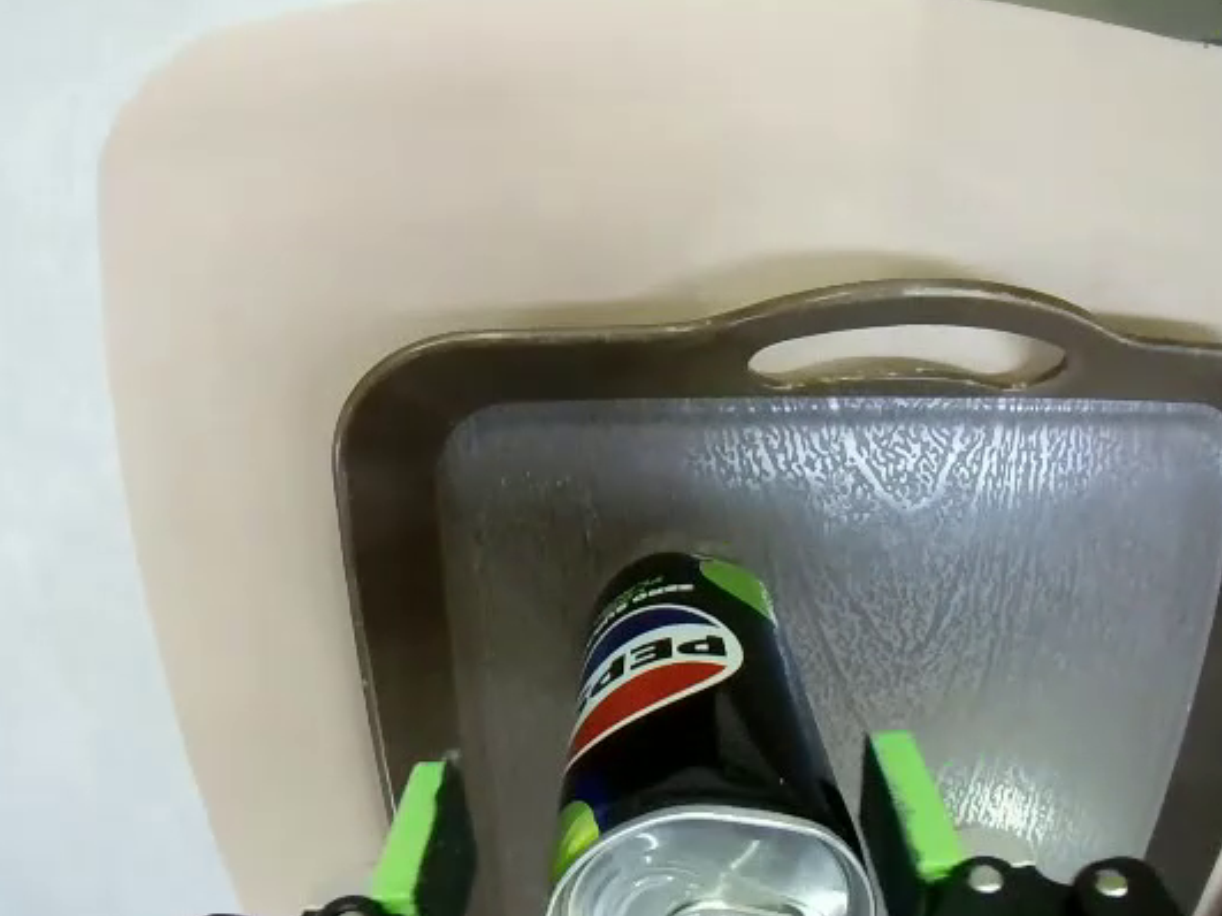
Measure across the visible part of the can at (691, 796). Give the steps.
True span ~ 4.4 cm
Endpoints: (565, 780), (848, 816)
Span in the image = sqrt((848 - 565)**2 + (816 - 780)**2) = 285 px
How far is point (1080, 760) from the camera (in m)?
0.249
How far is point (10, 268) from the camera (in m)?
0.201
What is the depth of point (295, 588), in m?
0.230
